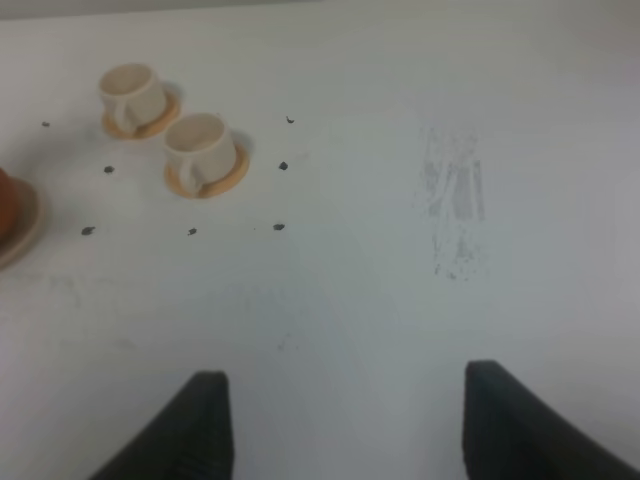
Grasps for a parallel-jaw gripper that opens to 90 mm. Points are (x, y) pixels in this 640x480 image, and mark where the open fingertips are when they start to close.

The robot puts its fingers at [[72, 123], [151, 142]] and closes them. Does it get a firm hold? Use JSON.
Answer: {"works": false, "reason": "slips"}

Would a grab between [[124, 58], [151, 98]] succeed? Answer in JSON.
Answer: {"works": false, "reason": "finger_hits_object"}

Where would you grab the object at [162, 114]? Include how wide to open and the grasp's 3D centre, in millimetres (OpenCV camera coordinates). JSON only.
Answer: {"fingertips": [[100, 104], [175, 99]], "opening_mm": 73, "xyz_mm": [-171, -135, 575]}

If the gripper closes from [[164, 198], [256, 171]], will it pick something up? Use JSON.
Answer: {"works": false, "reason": "slips"}

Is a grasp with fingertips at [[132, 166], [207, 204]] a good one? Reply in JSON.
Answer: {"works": false, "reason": "slips"}

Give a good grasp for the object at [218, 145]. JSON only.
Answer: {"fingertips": [[158, 173], [247, 147]]}

